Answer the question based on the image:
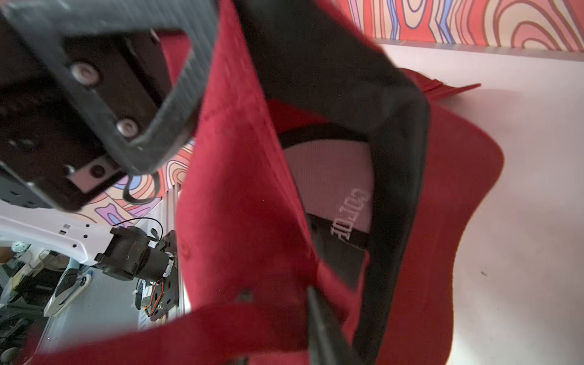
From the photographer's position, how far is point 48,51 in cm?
7.0

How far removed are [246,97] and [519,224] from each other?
0.323 metres

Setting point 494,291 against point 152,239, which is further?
point 152,239

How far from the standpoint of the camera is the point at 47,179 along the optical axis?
0.286 feet

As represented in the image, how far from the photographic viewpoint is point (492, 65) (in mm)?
339

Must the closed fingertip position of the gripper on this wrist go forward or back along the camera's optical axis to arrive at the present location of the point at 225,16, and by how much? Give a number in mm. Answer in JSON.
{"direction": "back", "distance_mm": 43}

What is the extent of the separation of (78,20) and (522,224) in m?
0.374

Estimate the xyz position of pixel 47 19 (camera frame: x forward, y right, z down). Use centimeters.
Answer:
(6.6, -7.6, -5.0)

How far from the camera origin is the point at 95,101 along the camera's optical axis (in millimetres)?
80

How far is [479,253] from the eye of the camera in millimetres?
227

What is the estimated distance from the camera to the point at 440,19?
1.381 feet

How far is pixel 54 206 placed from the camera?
0.294ft

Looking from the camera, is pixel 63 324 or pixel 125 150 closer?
pixel 125 150

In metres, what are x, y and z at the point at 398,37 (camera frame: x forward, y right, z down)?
(0.524, 0.300, -0.345)

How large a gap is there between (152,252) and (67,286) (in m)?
0.440

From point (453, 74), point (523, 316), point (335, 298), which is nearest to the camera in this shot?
point (335, 298)

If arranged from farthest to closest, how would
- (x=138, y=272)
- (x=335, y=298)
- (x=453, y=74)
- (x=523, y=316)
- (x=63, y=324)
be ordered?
(x=63, y=324)
(x=138, y=272)
(x=453, y=74)
(x=523, y=316)
(x=335, y=298)

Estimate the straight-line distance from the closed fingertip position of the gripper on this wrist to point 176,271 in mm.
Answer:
457

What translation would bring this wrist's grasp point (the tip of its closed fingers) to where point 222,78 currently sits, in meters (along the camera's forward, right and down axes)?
(-0.039, -0.017, -0.077)

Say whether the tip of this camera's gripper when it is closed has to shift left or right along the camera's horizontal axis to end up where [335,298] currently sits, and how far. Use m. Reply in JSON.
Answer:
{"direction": "right", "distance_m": 0.019}

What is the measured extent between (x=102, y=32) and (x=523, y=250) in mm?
360

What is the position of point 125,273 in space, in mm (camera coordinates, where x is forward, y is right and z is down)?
(407, -312, 170)

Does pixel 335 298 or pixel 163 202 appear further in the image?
pixel 163 202

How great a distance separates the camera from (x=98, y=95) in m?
0.079

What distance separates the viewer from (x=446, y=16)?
0.408m

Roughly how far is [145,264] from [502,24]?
0.791 metres
